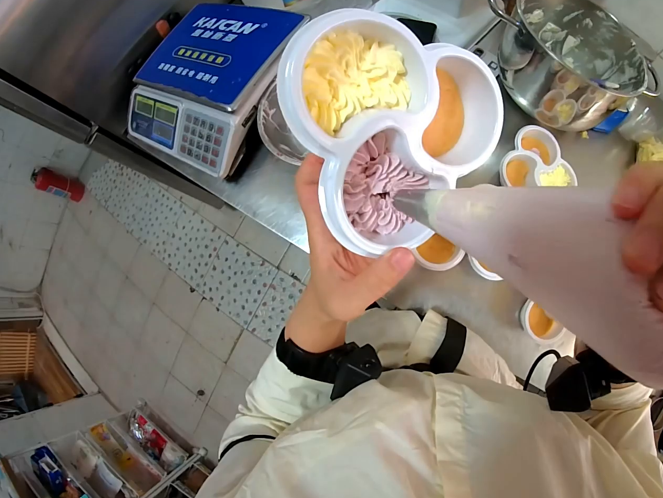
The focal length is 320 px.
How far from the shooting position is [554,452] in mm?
145

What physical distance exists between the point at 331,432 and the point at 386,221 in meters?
0.143

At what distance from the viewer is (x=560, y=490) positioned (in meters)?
0.122

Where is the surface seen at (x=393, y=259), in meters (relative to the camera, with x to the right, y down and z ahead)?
(0.036, 0.006, 0.186)

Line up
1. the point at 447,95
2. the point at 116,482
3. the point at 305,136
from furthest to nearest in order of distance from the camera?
the point at 116,482
the point at 447,95
the point at 305,136

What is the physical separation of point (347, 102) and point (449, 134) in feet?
0.282

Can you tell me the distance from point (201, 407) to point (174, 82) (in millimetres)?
1353

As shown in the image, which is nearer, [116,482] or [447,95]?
[447,95]

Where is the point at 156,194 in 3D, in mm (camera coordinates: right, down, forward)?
(-906, -285, 1469)

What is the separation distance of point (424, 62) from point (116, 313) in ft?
5.803

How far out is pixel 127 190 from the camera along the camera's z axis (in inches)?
58.77

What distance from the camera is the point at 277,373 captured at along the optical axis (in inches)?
11.26

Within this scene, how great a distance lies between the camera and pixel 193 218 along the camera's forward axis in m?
1.403

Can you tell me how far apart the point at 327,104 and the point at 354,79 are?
0.076 feet

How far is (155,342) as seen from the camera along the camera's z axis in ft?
4.464

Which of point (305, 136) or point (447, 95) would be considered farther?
point (447, 95)

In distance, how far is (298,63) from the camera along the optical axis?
0.135 m

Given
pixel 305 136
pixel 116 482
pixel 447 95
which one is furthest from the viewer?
pixel 116 482

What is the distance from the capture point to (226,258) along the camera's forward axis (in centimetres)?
136.6

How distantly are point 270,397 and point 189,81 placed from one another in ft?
1.704

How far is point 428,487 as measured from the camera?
0.153 m

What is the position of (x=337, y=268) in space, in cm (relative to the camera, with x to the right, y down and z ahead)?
(0.4, 1.2, 20.7)
